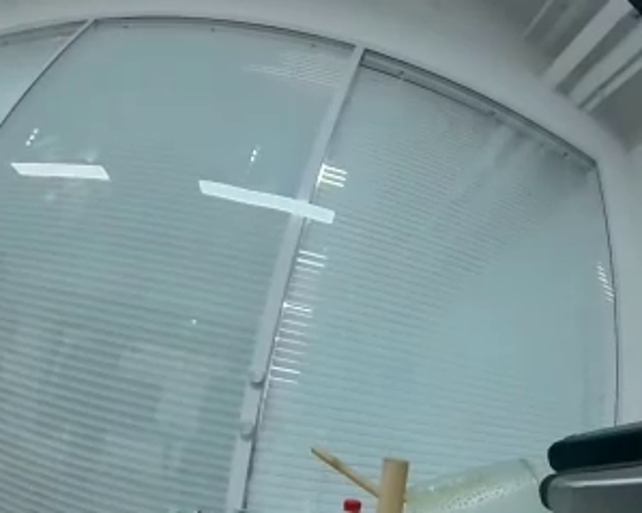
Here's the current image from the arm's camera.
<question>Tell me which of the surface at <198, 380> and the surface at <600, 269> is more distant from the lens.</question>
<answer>the surface at <600, 269></answer>
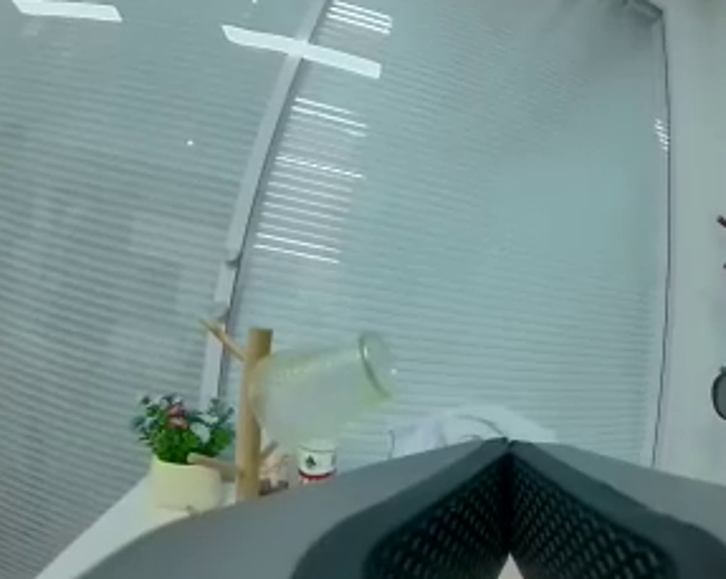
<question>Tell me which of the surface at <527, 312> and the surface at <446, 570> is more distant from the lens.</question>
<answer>the surface at <527, 312></answer>
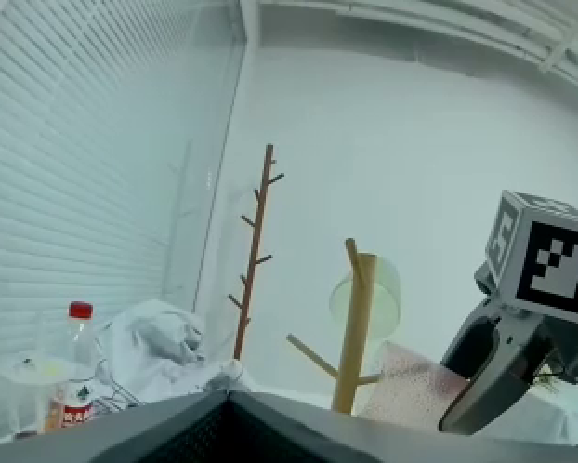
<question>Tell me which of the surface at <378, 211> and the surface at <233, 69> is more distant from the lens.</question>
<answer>the surface at <378, 211></answer>
